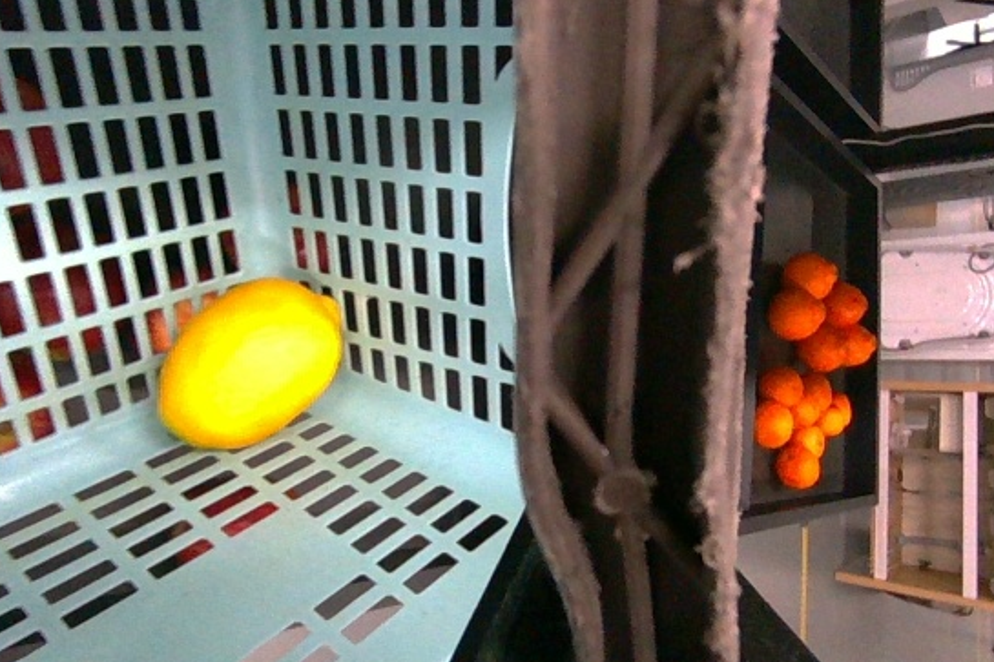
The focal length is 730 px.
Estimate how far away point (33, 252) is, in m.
0.146
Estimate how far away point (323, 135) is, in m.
0.167
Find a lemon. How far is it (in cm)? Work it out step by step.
Location: (250, 363)
Edges: (171, 431), (325, 296)
Apparent size = √((325 - 171)² + (431 - 296)²) = 205 px
Physical size ≈ 4.7 cm
Distance from the camera = focal length × physical size / apparent size = 730 × 4.7 / 205 = 16.7 cm
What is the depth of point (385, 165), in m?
0.160
